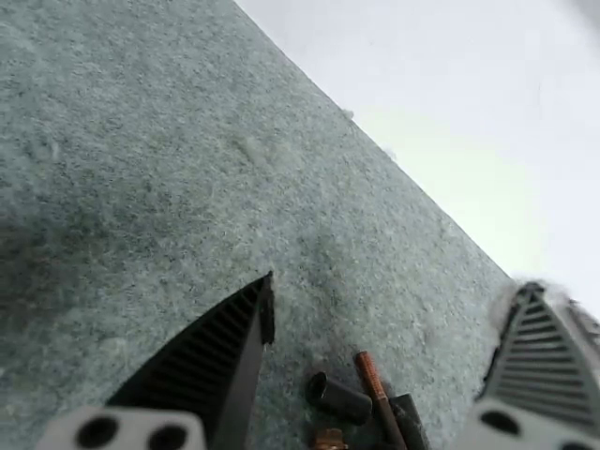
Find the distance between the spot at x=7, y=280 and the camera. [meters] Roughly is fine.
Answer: 0.17 m.
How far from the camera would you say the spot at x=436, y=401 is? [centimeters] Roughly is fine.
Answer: 30 cm.
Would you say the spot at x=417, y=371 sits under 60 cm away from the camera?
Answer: Yes.
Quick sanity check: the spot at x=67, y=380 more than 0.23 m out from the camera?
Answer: No.
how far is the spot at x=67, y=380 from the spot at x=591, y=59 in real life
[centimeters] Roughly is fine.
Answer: 44 cm.
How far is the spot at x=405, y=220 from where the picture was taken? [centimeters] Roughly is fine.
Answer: 41 cm.
